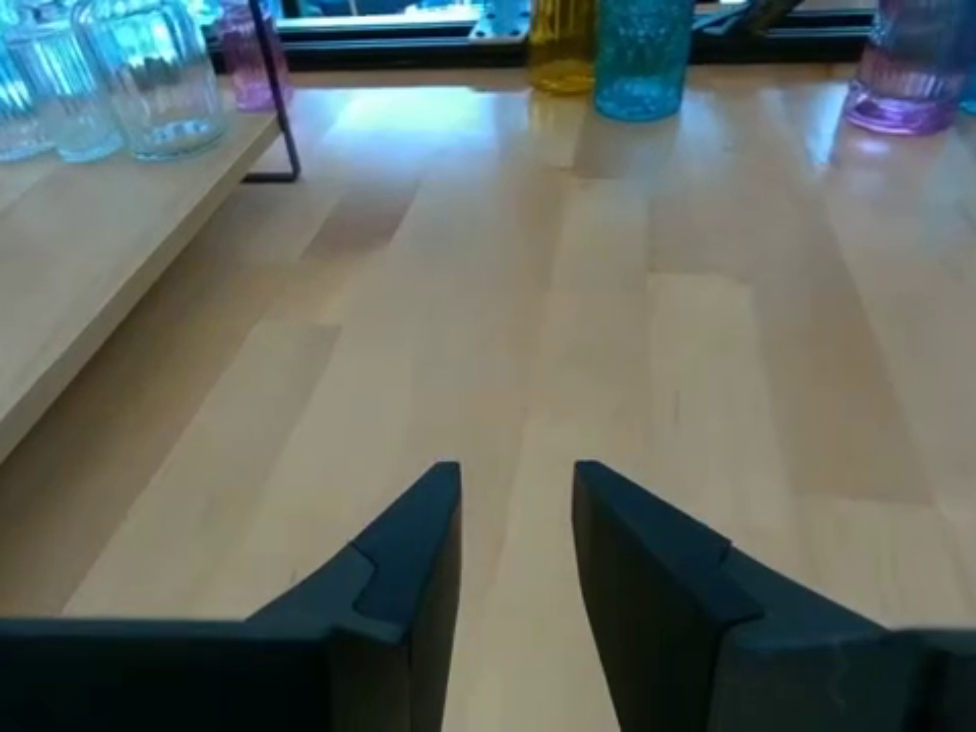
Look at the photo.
Would sliding the blue vase at [653, 90] leftward in the image start closing the horizontal gap to the ribbed pink vase at [928, 31]?
no
Which piece, left or right, would the ribbed pink vase at [928, 31] land in if the picture were sliced top to bottom at a point between the ribbed pink vase at [928, 31] and the blue vase at [653, 90]?
right
